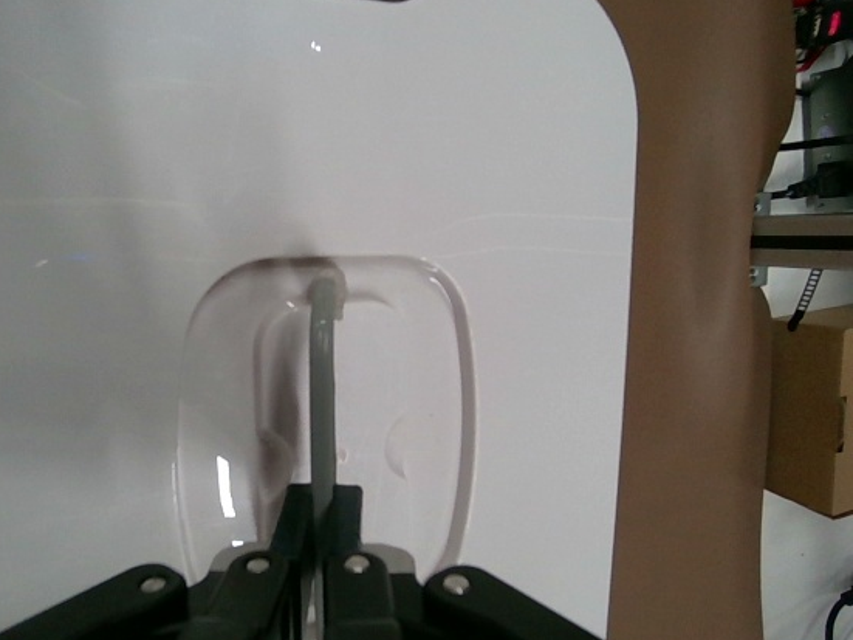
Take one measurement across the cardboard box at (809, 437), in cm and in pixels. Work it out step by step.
Actual size ~ 17.4 cm
Endpoints: (809, 312), (809, 507)
Apparent size = 507 - 312 = 195 px
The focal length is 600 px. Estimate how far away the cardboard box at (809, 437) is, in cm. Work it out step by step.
Distance = focal length * actual size / apparent size = 600 * 17.4 / 195 = 53.5 cm
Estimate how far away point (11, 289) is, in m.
0.180
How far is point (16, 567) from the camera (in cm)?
18.7
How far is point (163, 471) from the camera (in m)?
0.199
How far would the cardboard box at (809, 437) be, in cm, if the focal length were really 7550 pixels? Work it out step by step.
Distance = focal length * actual size / apparent size = 7550 * 17.4 / 195 = 673.7 cm
